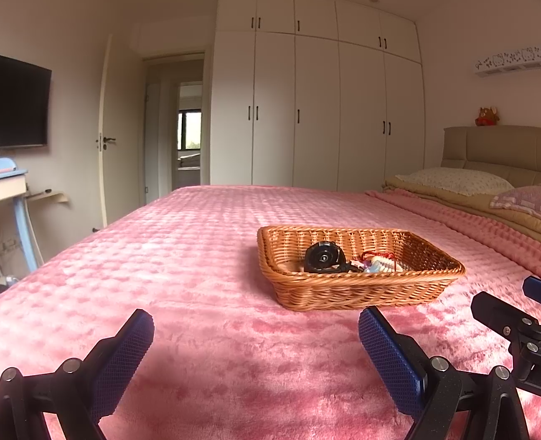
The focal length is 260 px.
Operator: Is the distance from the camera to the point at <158, 384> greater than the distance to the point at <180, 162>? Answer yes or no.
Robot: No
Operator: I'm trying to tell which is farther from the camera, the point at <89, 219> or the point at <67, 186>. Reply in plain English.
Robot: It's the point at <89, 219>.
Operator: Depth reading at the point at <314, 394>? Reply in plain English.
Robot: Around 17 cm.
